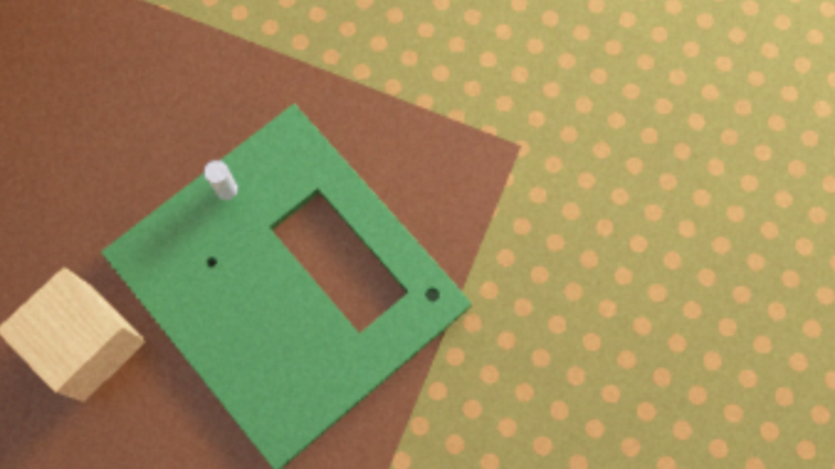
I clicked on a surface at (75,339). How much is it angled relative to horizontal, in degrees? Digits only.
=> 0
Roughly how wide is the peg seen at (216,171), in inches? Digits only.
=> 0.5
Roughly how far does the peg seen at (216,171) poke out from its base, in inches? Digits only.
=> 1.2
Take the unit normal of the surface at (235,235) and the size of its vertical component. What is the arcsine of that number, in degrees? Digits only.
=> 90
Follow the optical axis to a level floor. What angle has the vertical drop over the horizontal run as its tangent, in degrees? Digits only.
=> 74
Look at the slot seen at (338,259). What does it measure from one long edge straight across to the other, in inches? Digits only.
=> 1.4
